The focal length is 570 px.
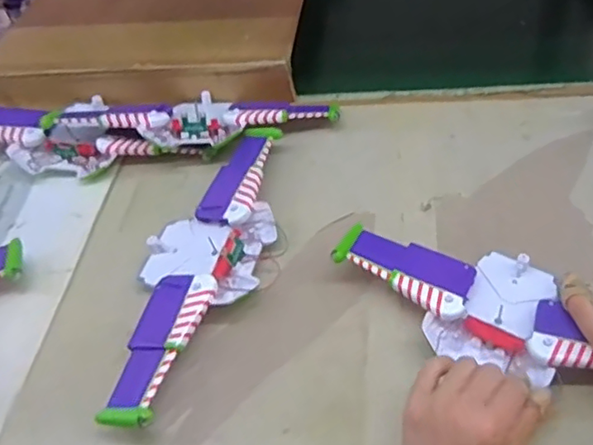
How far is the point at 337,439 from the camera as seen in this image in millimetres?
444

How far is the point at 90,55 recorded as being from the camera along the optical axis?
2.286 ft

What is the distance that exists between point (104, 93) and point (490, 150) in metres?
0.441

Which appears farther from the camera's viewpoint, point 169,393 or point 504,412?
point 169,393

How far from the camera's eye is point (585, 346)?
0.406 m

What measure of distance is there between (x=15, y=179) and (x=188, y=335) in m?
0.322

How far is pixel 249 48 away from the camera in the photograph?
2.201 feet

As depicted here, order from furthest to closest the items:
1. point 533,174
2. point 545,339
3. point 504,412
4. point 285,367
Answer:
1. point 533,174
2. point 285,367
3. point 545,339
4. point 504,412

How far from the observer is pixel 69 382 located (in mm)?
532

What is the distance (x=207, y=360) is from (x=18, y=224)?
273mm

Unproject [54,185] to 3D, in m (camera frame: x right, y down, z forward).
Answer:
(-0.243, -0.045, 0.673)

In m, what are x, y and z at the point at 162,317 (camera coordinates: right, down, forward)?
(-0.098, 0.070, 0.504)

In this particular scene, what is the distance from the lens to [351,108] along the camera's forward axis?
0.648 metres

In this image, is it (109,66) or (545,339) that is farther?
(109,66)

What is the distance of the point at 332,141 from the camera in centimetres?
61.9

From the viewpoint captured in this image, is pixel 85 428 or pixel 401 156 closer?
pixel 85 428

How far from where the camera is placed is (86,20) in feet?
2.701

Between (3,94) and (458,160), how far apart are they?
530mm

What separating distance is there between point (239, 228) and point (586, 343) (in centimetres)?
31.4

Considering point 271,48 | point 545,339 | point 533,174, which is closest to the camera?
point 545,339

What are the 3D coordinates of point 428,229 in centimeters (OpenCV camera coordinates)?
(12.6, 0.6, 53.2)

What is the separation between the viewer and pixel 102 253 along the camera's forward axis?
0.600 metres

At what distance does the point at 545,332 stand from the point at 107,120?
0.474 metres
